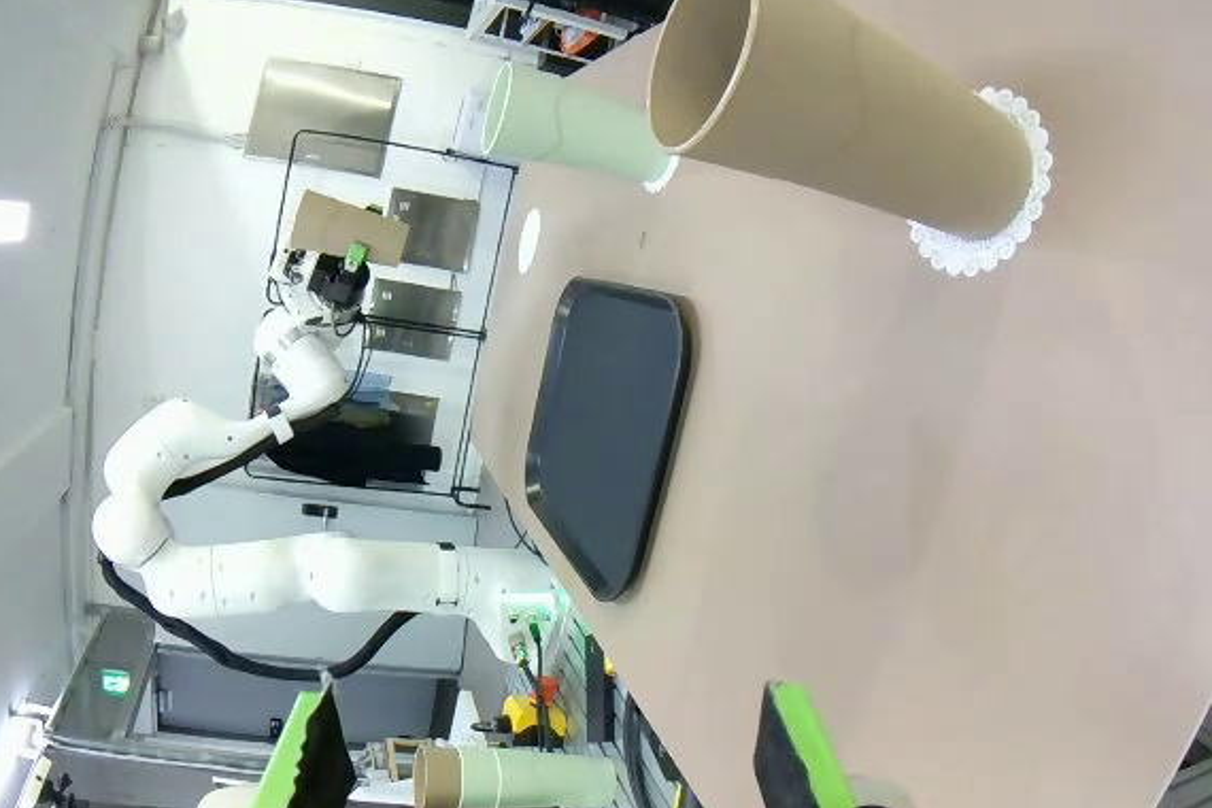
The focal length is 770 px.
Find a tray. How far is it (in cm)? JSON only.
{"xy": [607, 434], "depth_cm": 71.2}
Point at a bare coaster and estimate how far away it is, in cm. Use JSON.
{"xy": [528, 239], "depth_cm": 107.6}
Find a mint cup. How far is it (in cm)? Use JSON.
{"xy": [575, 128], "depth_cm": 59.8}
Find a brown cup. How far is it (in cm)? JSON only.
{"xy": [840, 120], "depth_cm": 23.6}
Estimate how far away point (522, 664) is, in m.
1.145
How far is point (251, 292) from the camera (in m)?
4.058
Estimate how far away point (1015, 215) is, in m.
0.278
